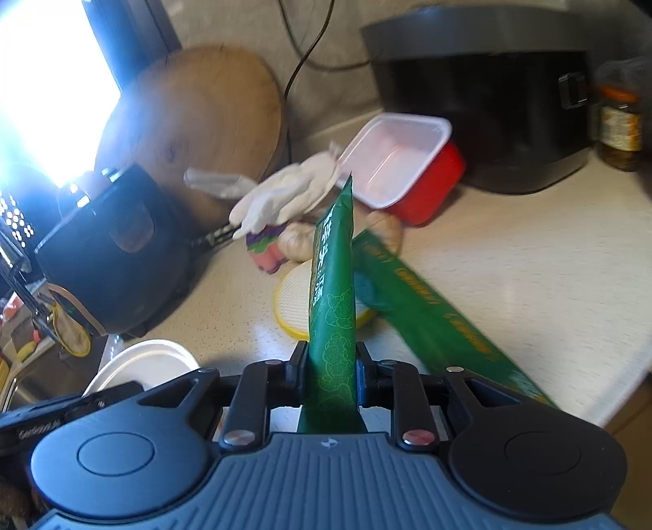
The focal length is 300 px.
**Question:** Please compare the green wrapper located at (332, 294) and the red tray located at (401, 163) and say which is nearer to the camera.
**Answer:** The green wrapper

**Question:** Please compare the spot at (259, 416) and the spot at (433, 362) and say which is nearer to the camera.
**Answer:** The spot at (259, 416)

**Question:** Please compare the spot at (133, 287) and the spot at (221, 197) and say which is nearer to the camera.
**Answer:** The spot at (133, 287)

